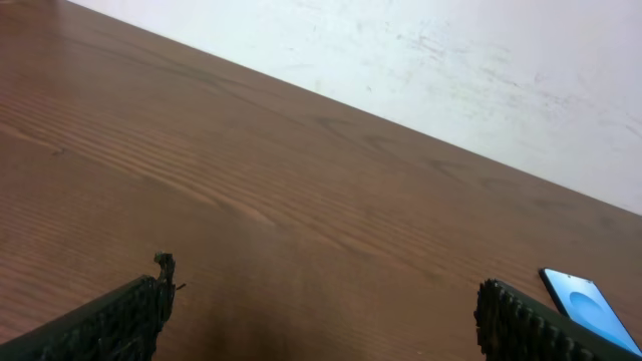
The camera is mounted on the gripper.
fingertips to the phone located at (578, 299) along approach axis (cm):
19.7
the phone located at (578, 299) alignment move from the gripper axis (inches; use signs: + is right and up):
[11.3, -8.2]
